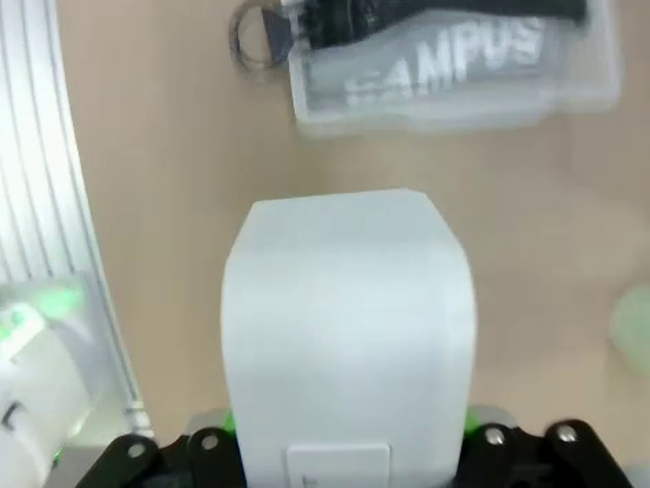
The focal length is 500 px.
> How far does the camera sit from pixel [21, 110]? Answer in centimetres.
44.1 centimetres.
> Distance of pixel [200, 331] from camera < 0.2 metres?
No.
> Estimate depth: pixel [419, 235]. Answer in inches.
3.8 inches.
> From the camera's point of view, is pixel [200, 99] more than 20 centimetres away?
Yes.
